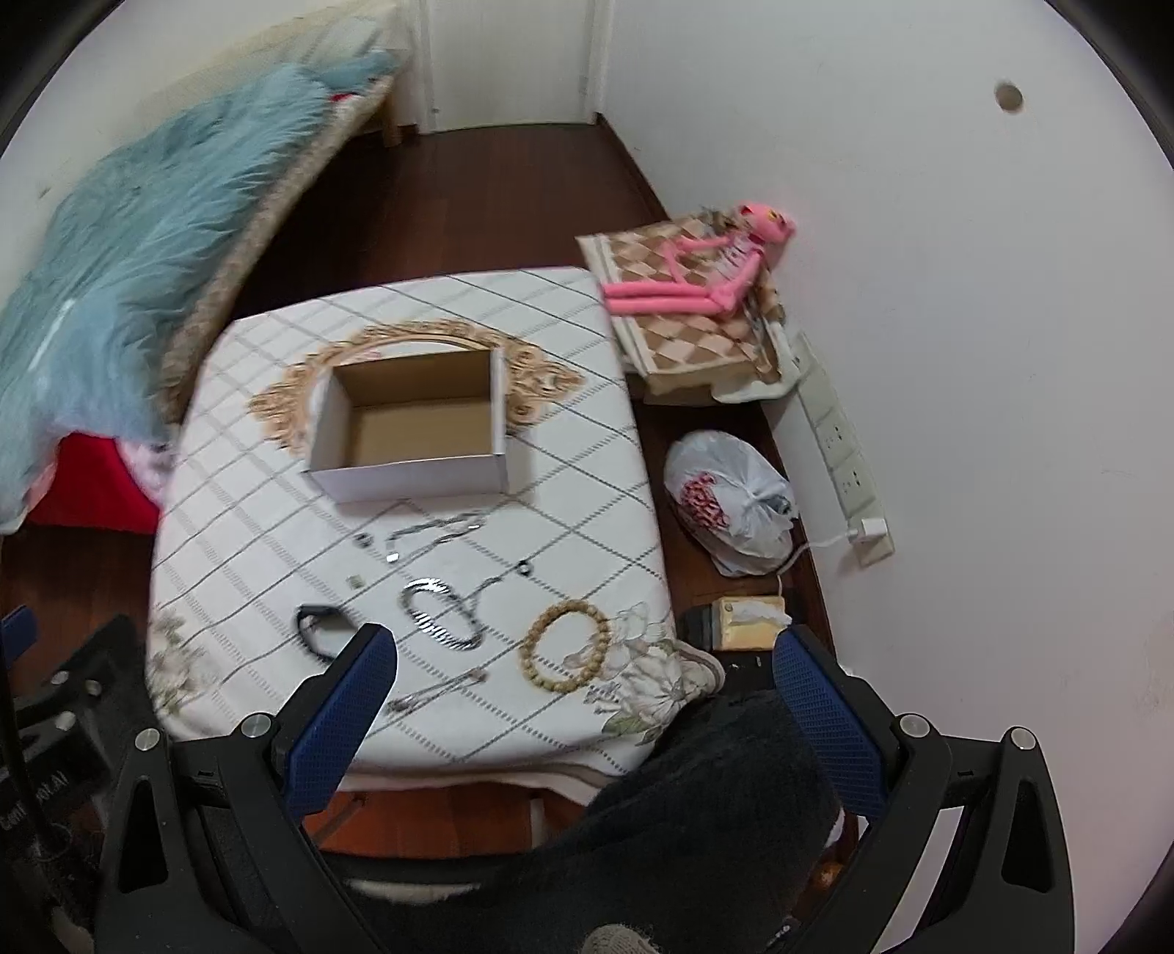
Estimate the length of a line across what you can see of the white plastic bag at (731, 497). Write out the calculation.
True size: about 31.3 cm
Edge pixels: (685, 436), (781, 564)
Size in pixels = sqrt((781 - 685)^2 + (564 - 436)^2) = 160 px
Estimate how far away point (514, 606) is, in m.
0.38
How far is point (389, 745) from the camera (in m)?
0.31
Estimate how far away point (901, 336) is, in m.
0.50
